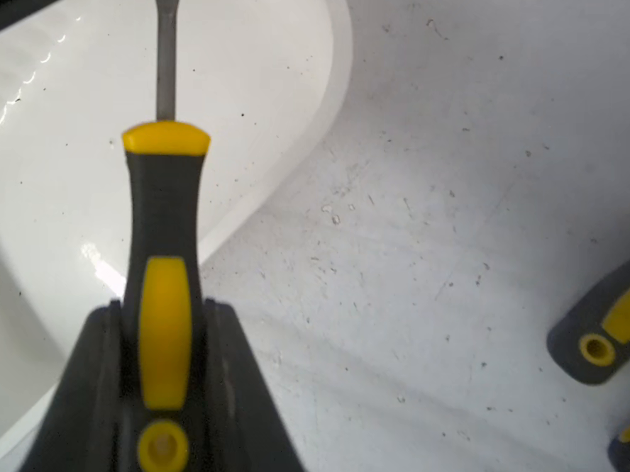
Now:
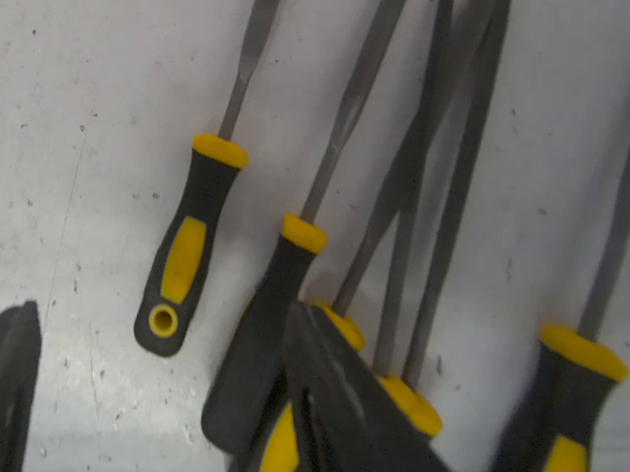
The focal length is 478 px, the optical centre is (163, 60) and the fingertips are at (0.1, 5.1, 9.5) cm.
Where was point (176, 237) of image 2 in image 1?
out of view
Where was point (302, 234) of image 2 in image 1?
out of view
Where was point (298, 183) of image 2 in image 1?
out of view
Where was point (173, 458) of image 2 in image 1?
out of view
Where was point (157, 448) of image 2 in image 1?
[525, 457]
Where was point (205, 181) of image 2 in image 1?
out of view
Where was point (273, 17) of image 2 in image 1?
out of view
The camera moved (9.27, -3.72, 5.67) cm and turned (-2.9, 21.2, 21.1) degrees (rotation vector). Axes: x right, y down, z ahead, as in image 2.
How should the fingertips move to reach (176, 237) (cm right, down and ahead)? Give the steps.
In image 1: out of view, so can't triangulate
Estimated depth ~ 14.1 cm
Right of the camera ~ 0.4 cm
Down from the camera ~ 4.9 cm
From the fingertips = (right, down, depth) - fingertips = (0.4, 4.9, 14.1) - (0.1, 5.1, 9.5) = (0.3, -0.2, 4.6) cm
Is that point where the fingertips would close? no
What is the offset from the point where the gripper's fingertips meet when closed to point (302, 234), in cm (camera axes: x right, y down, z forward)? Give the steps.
In image 1: out of view, so can't triangulate
Estimated depth ~ 13.3 cm
Right of the camera ~ 3.9 cm
Down from the camera ~ 4.5 cm
From the fingertips = (right, down, depth) - fingertips = (3.9, 4.5, 13.3) - (0.1, 5.1, 9.5) = (3.8, -0.6, 3.8) cm
Is that point where the fingertips would close? no
